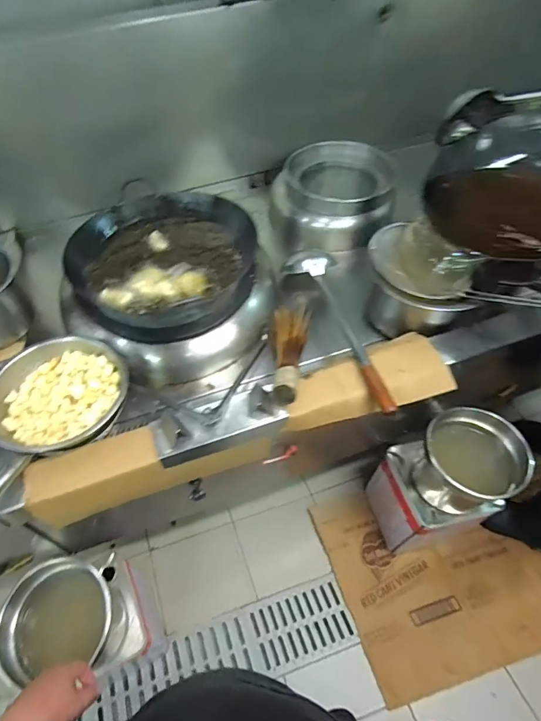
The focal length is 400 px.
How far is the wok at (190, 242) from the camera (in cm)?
97.1
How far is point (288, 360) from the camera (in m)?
0.88
